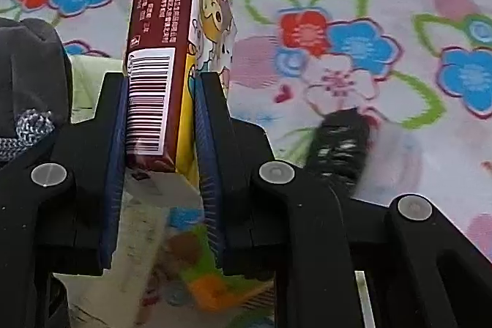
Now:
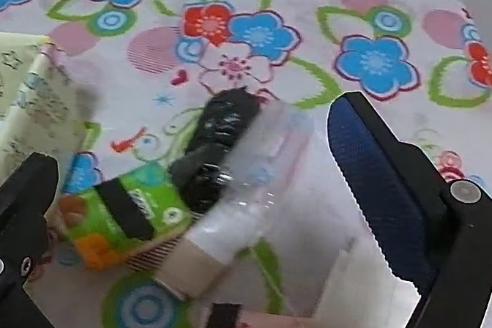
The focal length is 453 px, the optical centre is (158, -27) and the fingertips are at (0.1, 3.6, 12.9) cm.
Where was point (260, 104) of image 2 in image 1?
[370, 126]
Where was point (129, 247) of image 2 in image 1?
[248, 288]
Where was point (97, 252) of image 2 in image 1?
[212, 294]
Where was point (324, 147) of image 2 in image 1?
[435, 173]
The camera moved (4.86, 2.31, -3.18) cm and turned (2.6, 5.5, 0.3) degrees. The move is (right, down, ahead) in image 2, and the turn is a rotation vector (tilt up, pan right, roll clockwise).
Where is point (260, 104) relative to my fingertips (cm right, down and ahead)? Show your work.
Match in image 1: (370, 126)
Lens distortion: too large to triangulate
Depth ≈ 31.4 cm
Right of the camera ≈ 7.4 cm
Down from the camera ≈ 9.6 cm
From the fingertips = (right, down, depth) - fingertips = (7.4, 9.6, 31.4) - (0.1, 3.6, 12.9) = (7.3, 6.0, 18.5) cm
Between the fingers? no
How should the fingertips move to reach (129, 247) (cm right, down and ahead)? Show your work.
Match in image 1: (248, 288)
Lens distortion: too large to triangulate
Depth ≈ 23.1 cm
Right of the camera ≈ -1.7 cm
Down from the camera ≈ 16.2 cm
From the fingertips = (right, down, depth) - fingertips = (-1.7, 16.2, 23.1) - (0.1, 3.6, 12.9) = (-1.8, 12.6, 10.2) cm
Between the fingers? no
